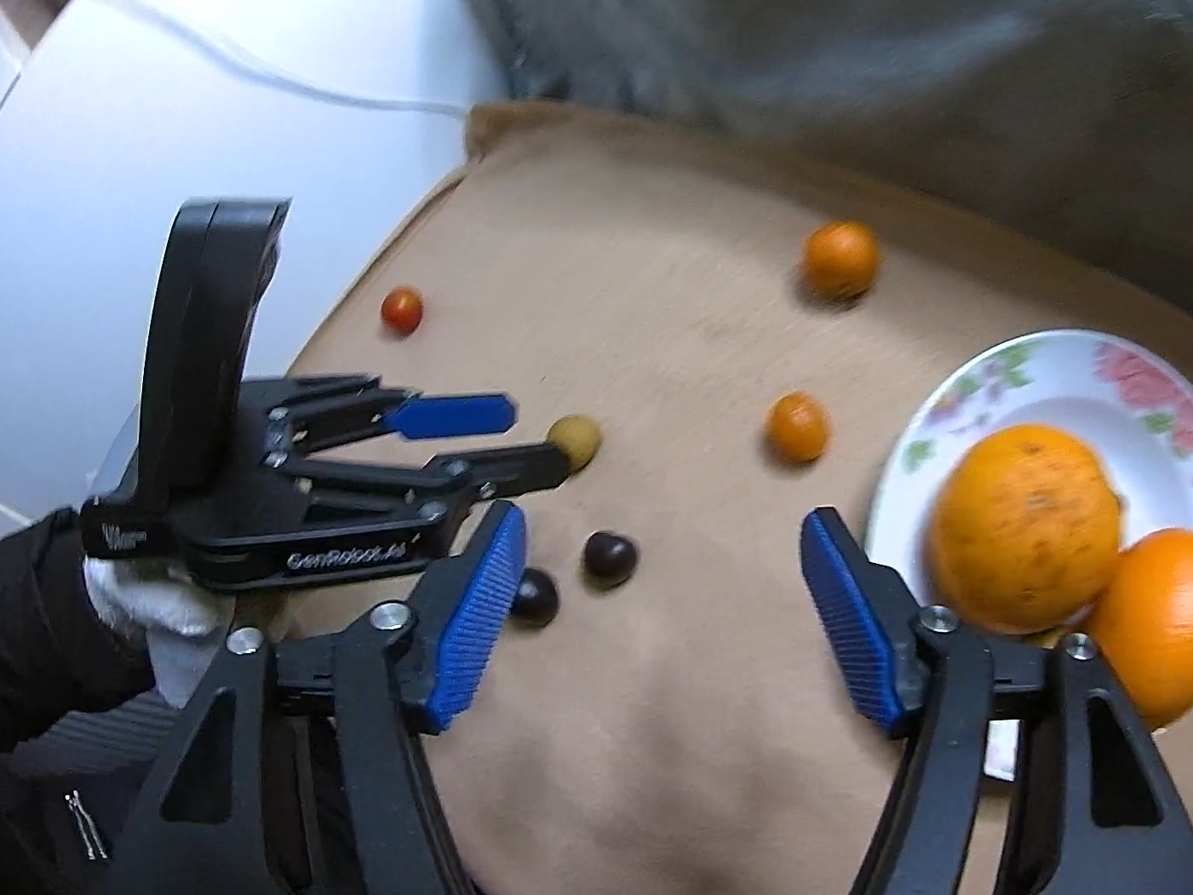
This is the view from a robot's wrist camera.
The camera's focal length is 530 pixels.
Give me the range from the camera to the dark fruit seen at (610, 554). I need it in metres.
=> 0.213
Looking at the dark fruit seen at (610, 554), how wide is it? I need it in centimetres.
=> 2.3
